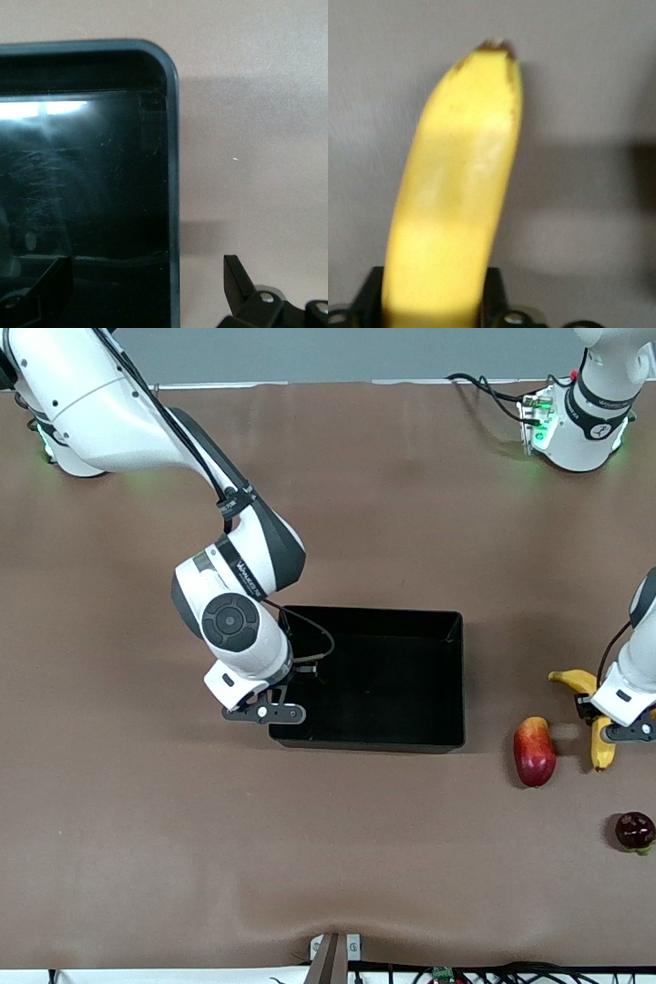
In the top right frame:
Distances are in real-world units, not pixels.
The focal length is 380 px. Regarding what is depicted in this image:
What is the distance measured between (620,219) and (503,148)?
0.078m

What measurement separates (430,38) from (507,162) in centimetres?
7.8

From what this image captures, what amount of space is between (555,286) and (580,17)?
0.118 metres

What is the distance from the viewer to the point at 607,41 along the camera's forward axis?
165 mm

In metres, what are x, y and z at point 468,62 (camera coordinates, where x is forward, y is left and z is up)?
(0.119, 0.008, 0.032)

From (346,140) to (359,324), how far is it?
83 mm

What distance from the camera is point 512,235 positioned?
0.555 ft

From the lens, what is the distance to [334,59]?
165mm

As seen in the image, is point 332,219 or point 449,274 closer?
point 449,274

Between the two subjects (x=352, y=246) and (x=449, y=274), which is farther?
(x=352, y=246)

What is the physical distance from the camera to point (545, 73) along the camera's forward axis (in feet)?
0.543

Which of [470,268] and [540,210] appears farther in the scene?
[540,210]

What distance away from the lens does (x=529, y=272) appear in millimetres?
170

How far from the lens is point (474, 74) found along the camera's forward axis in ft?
0.389

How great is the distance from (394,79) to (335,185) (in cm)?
5.6

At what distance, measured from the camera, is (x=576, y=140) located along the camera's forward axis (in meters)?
0.167

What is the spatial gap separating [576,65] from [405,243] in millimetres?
105

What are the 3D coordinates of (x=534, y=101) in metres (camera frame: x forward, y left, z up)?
(0.166, -0.018, 0.027)

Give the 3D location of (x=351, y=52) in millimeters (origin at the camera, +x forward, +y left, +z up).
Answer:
(165, 64, 51)

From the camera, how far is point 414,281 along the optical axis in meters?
0.117

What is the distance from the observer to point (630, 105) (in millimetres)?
166
